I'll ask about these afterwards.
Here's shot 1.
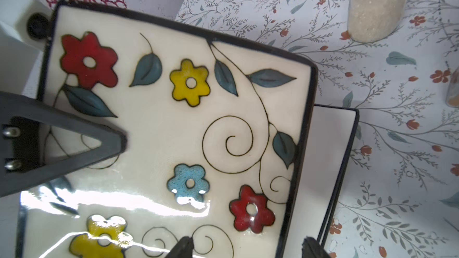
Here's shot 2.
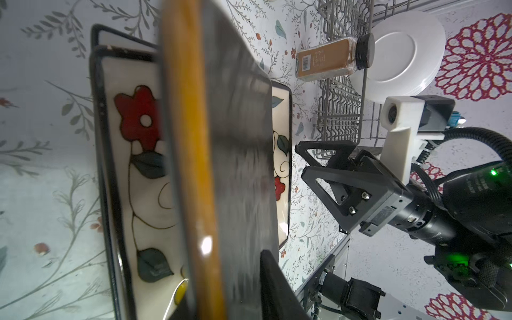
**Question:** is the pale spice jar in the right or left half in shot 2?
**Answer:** Right

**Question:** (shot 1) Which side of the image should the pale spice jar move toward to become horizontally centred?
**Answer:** Left

